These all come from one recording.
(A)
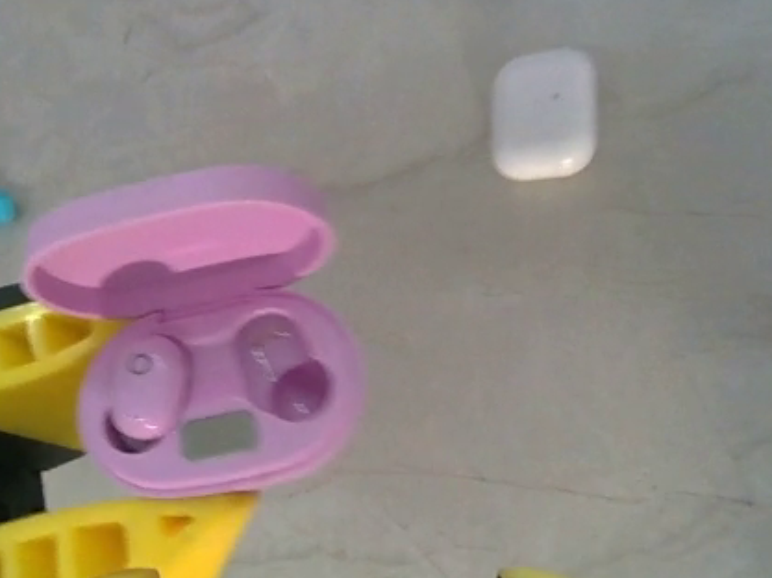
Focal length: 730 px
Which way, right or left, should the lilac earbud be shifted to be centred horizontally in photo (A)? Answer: right
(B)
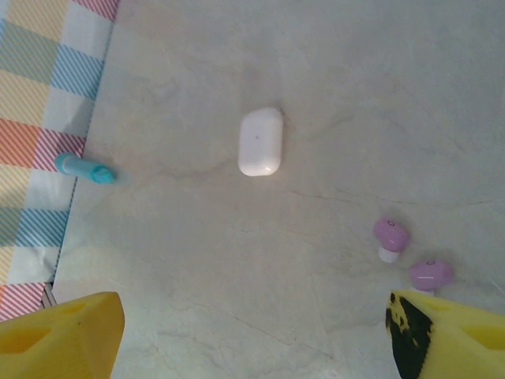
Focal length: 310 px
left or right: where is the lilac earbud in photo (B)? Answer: right
